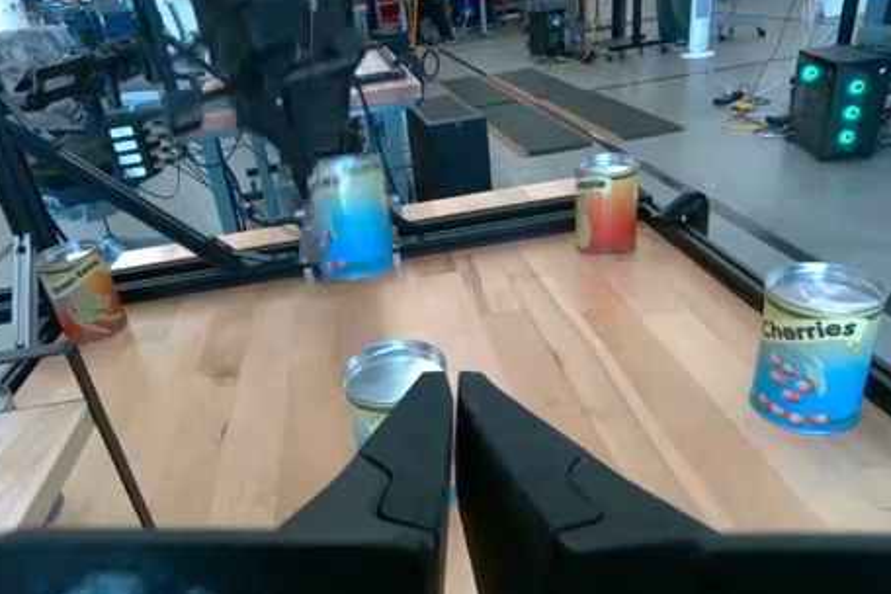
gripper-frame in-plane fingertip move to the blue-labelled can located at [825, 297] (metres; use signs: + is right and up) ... (0.265, -0.086)
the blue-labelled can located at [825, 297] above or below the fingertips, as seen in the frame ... above
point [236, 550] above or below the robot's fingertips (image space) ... below
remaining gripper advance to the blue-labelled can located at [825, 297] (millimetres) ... 284
